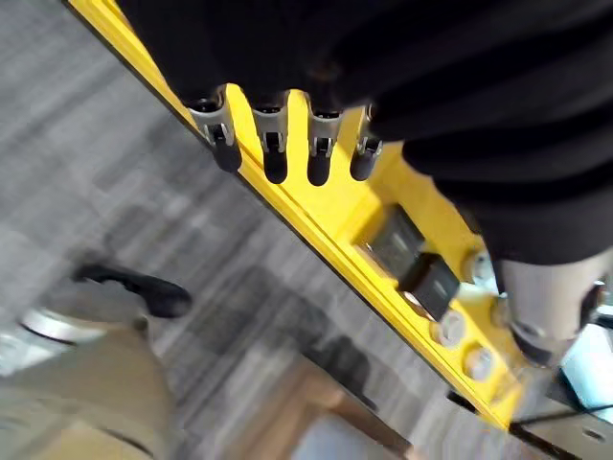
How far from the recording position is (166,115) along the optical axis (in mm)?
596

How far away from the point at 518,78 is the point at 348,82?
3.9 centimetres

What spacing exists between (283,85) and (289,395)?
726 mm

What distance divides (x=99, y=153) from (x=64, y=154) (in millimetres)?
52

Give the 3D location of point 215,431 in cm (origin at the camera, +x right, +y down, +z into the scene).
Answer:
(-20.4, 39.4, 63.9)

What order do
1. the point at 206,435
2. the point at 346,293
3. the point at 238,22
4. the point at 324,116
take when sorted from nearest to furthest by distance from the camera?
the point at 238,22 → the point at 324,116 → the point at 206,435 → the point at 346,293

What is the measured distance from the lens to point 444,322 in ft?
1.759

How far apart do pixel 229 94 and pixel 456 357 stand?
1.978 ft

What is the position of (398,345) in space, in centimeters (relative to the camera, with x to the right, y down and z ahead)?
(25.3, 28.7, 87.1)

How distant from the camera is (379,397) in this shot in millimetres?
854

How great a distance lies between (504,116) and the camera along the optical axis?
0.081 metres

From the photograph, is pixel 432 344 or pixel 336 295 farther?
pixel 336 295

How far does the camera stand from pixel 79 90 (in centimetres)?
53.4

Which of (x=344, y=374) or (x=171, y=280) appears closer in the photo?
(x=171, y=280)

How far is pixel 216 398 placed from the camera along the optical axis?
638mm

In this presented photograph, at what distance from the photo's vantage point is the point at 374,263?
1.581 feet

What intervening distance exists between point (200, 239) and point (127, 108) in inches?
10.82

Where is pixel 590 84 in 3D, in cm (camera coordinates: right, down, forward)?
(6.2, -3.6, 6.5)

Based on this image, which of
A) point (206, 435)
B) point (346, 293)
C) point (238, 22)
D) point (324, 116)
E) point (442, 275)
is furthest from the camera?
point (346, 293)

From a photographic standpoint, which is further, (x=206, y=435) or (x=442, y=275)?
(x=206, y=435)

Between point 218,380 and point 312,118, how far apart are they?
0.642m

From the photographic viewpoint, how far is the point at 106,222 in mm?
564

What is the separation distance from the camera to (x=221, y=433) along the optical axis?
64.5cm
